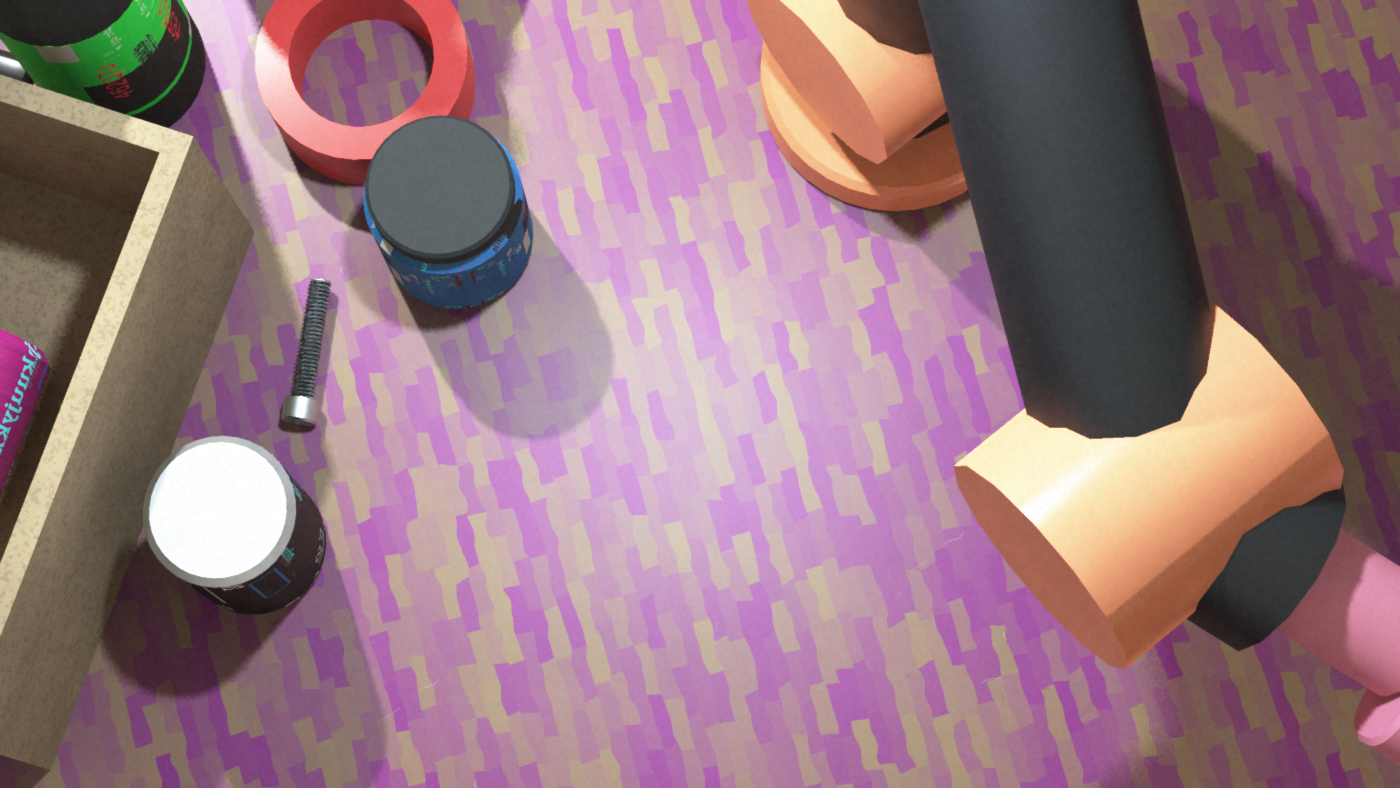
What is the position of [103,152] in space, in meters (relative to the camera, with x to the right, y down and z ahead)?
(-0.290, -0.117, 1.330)

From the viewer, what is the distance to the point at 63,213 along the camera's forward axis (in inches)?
57.34

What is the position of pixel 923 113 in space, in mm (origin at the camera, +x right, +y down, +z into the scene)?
(108, -135, 1319)

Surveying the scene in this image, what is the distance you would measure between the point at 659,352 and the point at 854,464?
0.118 metres

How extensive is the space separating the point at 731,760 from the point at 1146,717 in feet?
0.700

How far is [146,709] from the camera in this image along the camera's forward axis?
1.404m

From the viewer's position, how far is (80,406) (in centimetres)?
126.4

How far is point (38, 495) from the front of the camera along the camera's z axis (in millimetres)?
1255

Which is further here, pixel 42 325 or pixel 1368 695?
pixel 42 325

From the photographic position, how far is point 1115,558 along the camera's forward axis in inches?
42.50

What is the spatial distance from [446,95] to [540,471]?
202 millimetres

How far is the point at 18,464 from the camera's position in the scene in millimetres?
1428

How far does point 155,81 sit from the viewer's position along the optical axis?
140.7 centimetres

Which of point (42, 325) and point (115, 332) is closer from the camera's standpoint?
point (115, 332)

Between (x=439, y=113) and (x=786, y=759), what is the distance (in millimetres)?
378

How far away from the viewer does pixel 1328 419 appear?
1429mm

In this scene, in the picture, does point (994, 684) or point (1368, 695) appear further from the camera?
point (994, 684)
